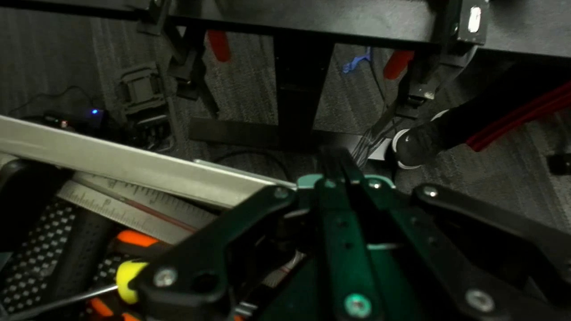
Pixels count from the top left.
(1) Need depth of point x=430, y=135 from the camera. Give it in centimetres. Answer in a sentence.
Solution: The distance between the lens and point x=430, y=135 is 101.4 centimetres.
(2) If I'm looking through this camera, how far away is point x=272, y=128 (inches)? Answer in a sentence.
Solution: From the viewpoint of this photo, point x=272, y=128 is 43.0 inches away.
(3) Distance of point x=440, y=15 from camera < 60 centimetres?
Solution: yes
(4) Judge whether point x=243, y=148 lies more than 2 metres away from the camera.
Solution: no
